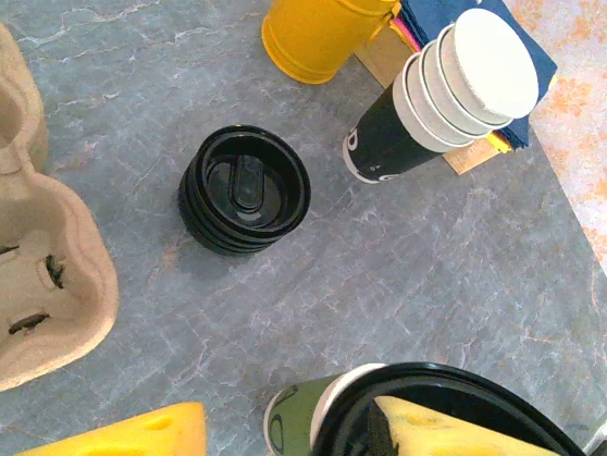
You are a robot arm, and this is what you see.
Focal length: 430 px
Robot: what's my move to the yellow cup in my own frame, on all axes? Round it. Don't use digits. -> right two centimetres, up nine centimetres, forward thirty-seven centimetres
What's the z-distance of the brown pulp cup carrier from the camera? Round it. Don't use digits. -> twenty-five centimetres
distance left right from fingers to the brown pulp cup carrier? Round it. Don't use digits. -> left fifteen centimetres
